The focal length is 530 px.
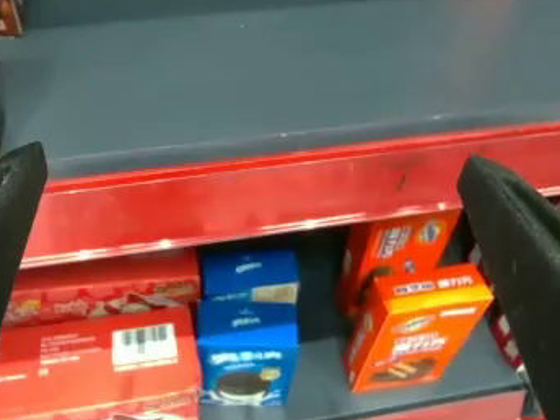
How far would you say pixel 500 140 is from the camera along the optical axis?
0.917ft

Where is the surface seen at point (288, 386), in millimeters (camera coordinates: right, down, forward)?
(7, 169, 518)

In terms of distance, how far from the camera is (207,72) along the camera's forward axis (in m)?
0.286

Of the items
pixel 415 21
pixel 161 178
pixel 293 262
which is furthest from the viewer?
pixel 293 262

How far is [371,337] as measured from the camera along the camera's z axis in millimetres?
514

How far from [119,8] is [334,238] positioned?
43.5 centimetres

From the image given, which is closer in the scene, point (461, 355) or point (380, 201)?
point (380, 201)

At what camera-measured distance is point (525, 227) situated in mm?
107

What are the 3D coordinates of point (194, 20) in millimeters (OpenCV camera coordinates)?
(-54, -119, 326)

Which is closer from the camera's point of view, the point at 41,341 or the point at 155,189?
the point at 155,189

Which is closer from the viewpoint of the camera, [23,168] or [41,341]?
[23,168]

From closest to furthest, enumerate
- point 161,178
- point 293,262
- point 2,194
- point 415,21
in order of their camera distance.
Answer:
point 2,194, point 161,178, point 415,21, point 293,262

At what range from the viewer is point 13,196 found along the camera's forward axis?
10.2 centimetres

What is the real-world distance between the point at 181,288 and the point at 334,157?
11.24 inches

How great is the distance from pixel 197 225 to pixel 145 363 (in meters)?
0.224

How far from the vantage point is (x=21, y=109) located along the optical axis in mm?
244

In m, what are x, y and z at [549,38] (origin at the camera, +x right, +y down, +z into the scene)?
(0.165, -0.107, 0.349)

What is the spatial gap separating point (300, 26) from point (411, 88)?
0.277 feet

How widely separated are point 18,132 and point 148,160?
0.221 feet

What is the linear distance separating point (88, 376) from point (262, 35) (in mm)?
287

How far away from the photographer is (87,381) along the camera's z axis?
39.9 centimetres

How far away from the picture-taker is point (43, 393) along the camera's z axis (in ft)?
1.273

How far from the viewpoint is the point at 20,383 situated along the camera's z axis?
0.390 metres
